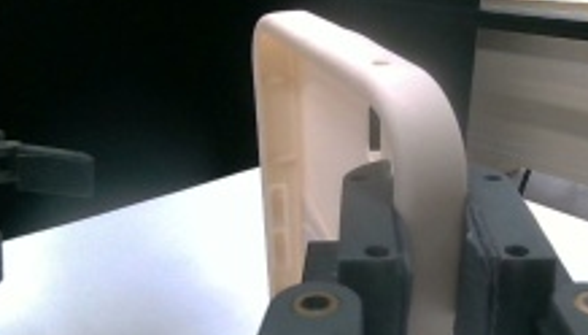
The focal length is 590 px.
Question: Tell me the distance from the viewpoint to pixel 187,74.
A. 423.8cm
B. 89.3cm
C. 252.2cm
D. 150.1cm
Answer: D

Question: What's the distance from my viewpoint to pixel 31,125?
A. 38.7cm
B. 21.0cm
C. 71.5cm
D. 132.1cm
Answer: D

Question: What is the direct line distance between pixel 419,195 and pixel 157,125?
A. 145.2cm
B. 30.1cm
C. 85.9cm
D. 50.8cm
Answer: A

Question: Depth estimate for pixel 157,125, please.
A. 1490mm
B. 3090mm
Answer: A

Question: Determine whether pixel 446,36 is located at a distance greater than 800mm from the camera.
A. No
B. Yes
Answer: B

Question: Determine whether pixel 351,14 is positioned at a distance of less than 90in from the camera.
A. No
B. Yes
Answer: B

